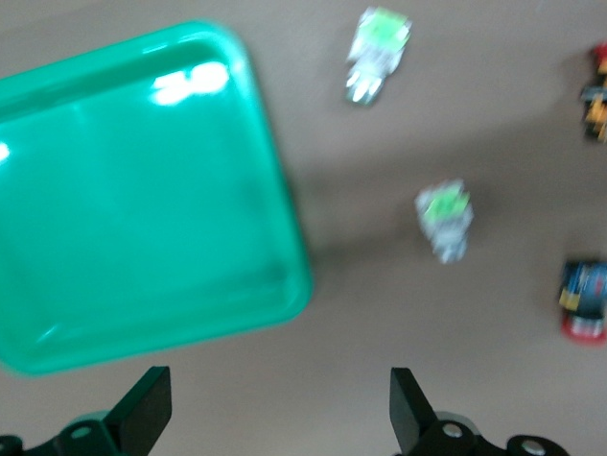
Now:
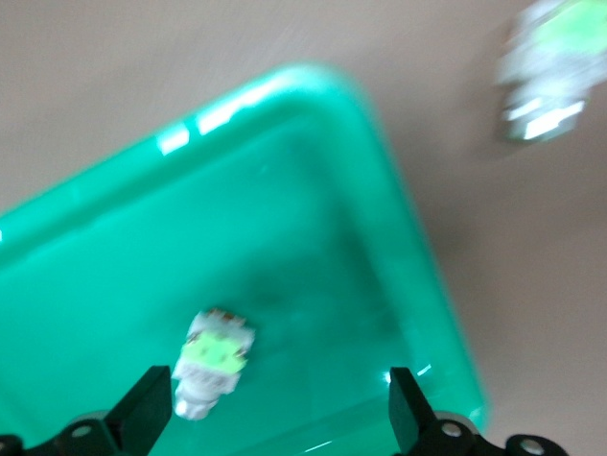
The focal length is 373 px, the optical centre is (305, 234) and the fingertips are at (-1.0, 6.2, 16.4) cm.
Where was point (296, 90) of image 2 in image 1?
[208, 38]
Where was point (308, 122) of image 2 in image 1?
[214, 63]
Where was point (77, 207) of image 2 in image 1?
[45, 90]
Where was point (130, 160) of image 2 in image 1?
[94, 59]
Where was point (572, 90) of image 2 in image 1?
[375, 70]
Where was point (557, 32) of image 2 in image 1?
[370, 32]
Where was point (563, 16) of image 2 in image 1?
[371, 22]
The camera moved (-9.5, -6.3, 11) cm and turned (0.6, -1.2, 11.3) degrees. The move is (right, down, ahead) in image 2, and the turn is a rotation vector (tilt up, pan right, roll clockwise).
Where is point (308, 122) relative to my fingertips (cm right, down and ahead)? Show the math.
In image 1: (214, 63)
Lens distortion: small
With the camera's turn undone = (214, 63) rotated by (-0.6, 1.2, -11.3) degrees = (192, 89)
Shift in x = 192 - 308 = -116 px
Pixels from centre = 192 - 305 = -113 px
Depth = (focal length * move right - pixels from centre * move ahead) / shift = (373 * (-9.5) - (-113) * 11) / (-116) = (-3543.5 - (-1243)) / (-116) = -2300.5 / (-116) = 19.8 cm
Right of the camera = (x - centre x) * depth / focal length = (308 - 305) * 19.8 / 373 = 0.2 cm
Down from the camera = (y - centre y) * depth / focal length = (122 - 234) * 19.8 / 373 = -5.9 cm
Offset = (right, down, depth) - fingertips = (0.2, -5.9, 19.8) - (-1.0, 6.2, 16.4) = (1.2, -12.1, 3.4) cm
Would the fingertips close on that exact spot? no
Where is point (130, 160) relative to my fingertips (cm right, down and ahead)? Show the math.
In image 1: (94, 59)
Lens distortion: small
With the camera's turn undone = (94, 59) rotated by (-0.6, 1.2, -11.3) degrees = (76, 109)
Shift in x = 76 - 130 = -54 px
Pixels from centre = 76 - 305 = -229 px
Depth = (focal length * move right - pixels from centre * move ahead) / shift = (373 * (-9.5) - (-229) * 11) / (-54) = (-3543.5 - (-2519)) / (-54) = -1024.5 / (-54) = 19.0 cm
Right of the camera = (x - centre x) * depth / focal length = (130 - 305) * 19.0 / 373 = -8.9 cm
Down from the camera = (y - centre y) * depth / focal length = (160 - 234) * 19.0 / 373 = -3.8 cm
Offset = (right, down, depth) - fingertips = (-8.9, -3.8, 19.0) - (-1.0, 6.2, 16.4) = (-7.9, -10.0, 2.6) cm
Would the fingertips close on that exact spot? no
